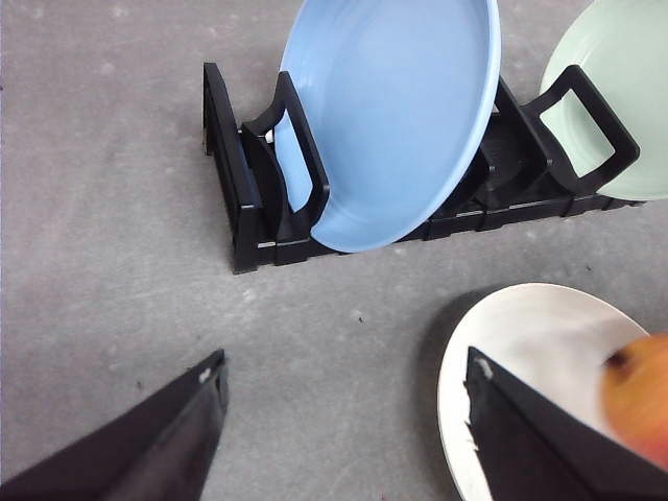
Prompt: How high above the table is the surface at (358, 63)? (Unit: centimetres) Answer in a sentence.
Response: The surface at (358, 63) is 8.9 centimetres above the table.

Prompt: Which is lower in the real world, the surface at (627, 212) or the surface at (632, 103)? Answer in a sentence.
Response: Of the surface at (627, 212) and the surface at (632, 103), the surface at (627, 212) is lower.

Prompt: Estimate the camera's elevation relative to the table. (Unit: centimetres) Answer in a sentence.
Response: The lens's height over the table is 30.7 centimetres.

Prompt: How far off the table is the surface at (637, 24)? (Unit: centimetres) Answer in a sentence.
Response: Measured up from the table, the surface at (637, 24) is at 11.2 centimetres.

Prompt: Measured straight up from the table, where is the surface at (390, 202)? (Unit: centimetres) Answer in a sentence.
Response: Measured up from the table, the surface at (390, 202) is at 7.3 centimetres.

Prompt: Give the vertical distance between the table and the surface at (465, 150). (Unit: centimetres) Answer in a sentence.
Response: Measured up from the table, the surface at (465, 150) is at 14.2 centimetres.

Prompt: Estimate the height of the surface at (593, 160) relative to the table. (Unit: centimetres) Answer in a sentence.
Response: The surface at (593, 160) is 3.9 centimetres above the table.

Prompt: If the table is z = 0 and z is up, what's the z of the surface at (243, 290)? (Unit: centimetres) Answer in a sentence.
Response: Measured up from the table, the surface at (243, 290) is at 0.0 centimetres.

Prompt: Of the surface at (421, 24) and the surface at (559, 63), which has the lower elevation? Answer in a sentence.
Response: The one that's lower is the surface at (559, 63).

